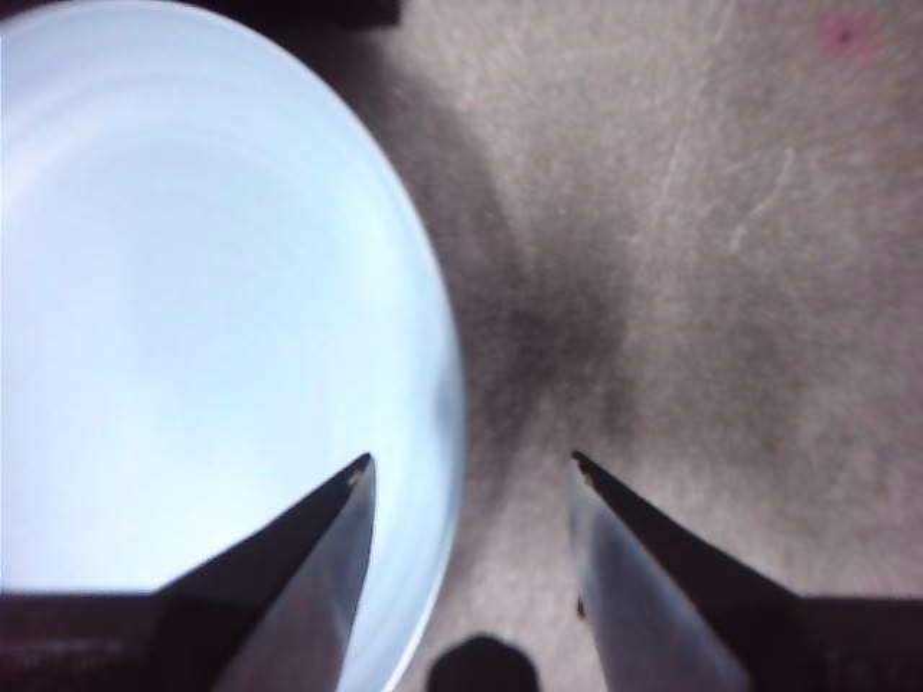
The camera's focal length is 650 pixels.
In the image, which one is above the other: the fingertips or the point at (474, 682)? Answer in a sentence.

The fingertips appear above the point at (474, 682) in the image.

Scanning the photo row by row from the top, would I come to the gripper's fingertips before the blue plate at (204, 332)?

No.

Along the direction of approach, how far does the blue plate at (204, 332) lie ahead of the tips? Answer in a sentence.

Along where the gripper points, the separation between its tips and the blue plate at (204, 332) is 2.7 in.

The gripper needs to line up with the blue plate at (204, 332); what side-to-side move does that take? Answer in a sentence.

Lining my fingers up with the blue plate at (204, 332) takes a sideways move of 3.0 in to the left.

